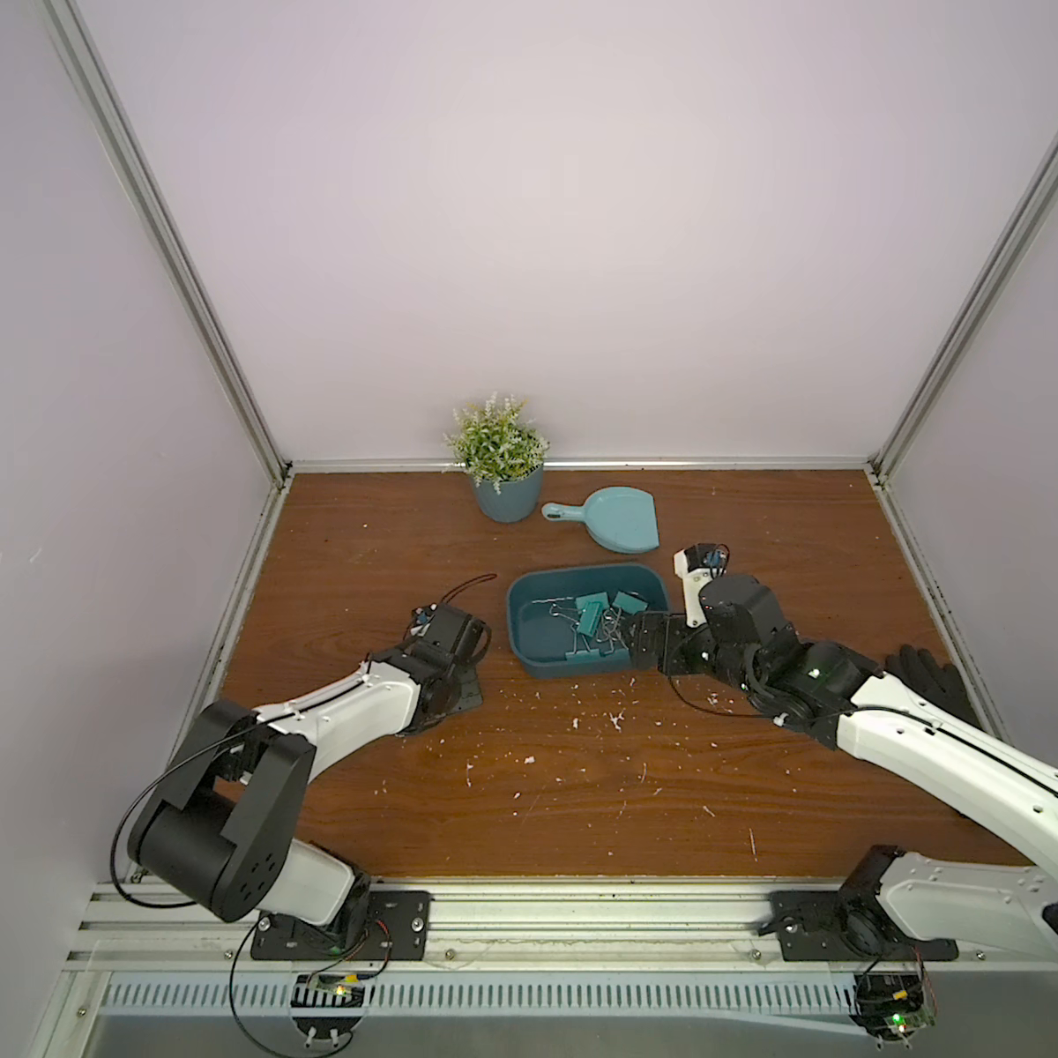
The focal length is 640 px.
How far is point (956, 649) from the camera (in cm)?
103.0
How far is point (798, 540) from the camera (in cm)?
111.8
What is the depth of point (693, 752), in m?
0.88
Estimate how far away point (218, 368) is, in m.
1.06
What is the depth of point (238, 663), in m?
0.99
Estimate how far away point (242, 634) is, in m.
1.02
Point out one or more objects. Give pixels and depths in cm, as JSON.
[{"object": "potted green plant", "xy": [495, 441], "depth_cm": 102.9}]
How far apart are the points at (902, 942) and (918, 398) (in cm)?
85.6
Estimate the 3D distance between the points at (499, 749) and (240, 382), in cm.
75.0
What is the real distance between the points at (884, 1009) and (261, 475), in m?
1.24
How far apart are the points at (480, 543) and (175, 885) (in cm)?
73.3
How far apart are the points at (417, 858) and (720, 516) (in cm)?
74.0
